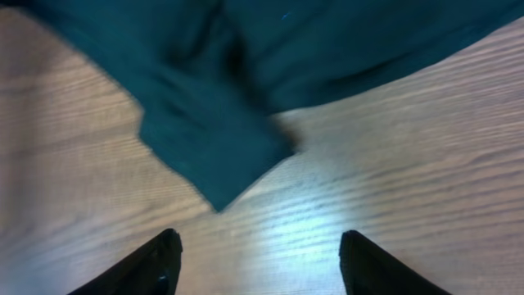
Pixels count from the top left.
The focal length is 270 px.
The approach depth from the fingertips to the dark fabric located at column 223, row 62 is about 16.7 centimeters.
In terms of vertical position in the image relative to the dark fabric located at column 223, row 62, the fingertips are further down.
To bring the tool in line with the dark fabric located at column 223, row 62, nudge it left.
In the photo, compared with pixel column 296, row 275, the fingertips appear higher.
